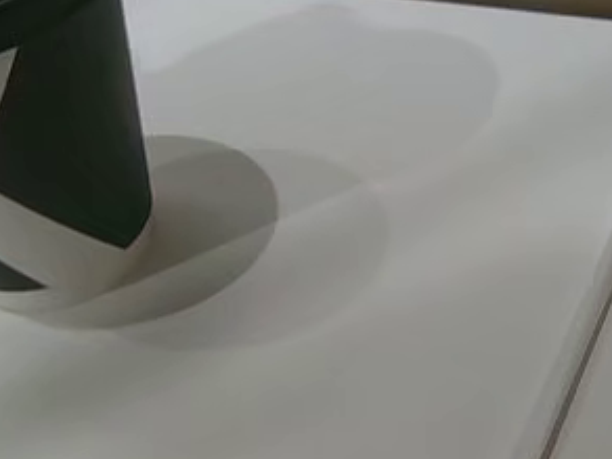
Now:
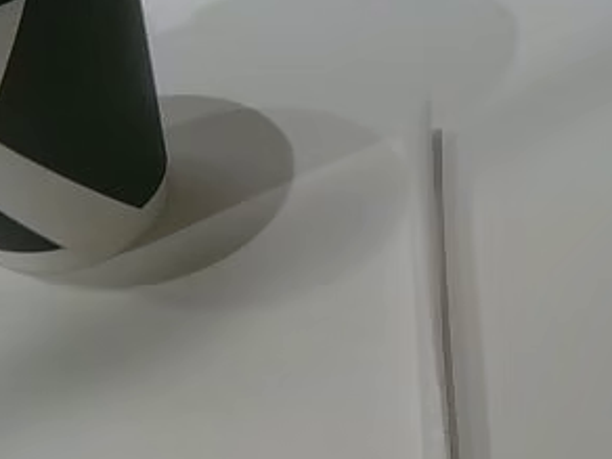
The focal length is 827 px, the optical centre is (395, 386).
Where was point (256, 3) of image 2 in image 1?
[243, 46]
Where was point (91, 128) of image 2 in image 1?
[78, 172]
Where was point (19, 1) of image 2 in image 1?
[10, 52]
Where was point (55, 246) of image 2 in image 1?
[39, 285]
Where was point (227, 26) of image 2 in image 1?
[214, 68]
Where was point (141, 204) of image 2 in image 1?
[125, 244]
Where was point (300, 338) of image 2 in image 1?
[282, 379]
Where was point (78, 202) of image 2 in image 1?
[64, 243]
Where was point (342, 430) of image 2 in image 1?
out of view
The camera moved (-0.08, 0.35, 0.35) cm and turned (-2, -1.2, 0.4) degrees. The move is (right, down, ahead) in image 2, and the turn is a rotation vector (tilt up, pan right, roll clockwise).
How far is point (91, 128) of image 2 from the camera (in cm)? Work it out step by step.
Match in image 1: (78, 172)
Lens distortion: small
Corrected for the turn = (78, 172) rotated by (2, 1.2, -0.4) degrees = (93, 145)
Parallax in y = 145 - 128 = 17 px
Pixels from centre = 145 - 386 = -241 px
Depth = (focal length * move down - pixels from centre * move ahead) / parallax = (827 * 0.35 - (-241) * 0.35) / 17 = (289.45 - (-84.35)) / 17 = 373.8 / 17 = 22.0 cm
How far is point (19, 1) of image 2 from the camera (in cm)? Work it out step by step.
Match in image 1: (10, 52)
Lens distortion: too large to triangulate
Estimated depth: about 17.2 cm
